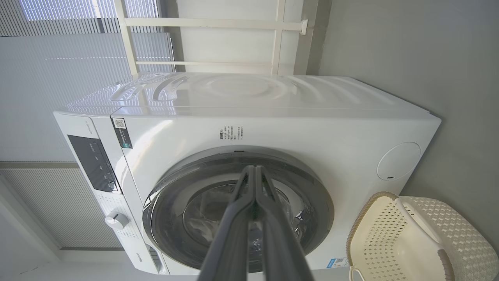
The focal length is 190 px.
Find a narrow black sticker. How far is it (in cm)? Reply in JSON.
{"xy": [118, 121], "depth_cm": 35.8}
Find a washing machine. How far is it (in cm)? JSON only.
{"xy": [167, 133], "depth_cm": 37.1}
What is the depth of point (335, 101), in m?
0.46
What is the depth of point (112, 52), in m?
1.08
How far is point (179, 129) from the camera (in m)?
0.37
